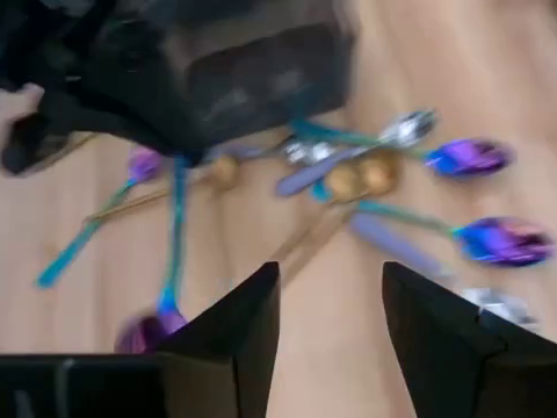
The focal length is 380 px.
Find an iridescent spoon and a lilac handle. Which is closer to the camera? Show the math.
Iridescent spoon: pixel (145, 160), depth ≈ 39.0 cm
Lilac handle: pixel (367, 225), depth ≈ 34.6 cm
Compare the depths: 34.6 < 39.0
Answer: lilac handle
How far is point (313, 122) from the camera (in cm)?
38.9
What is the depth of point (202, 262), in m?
0.363
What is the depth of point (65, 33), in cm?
19.4
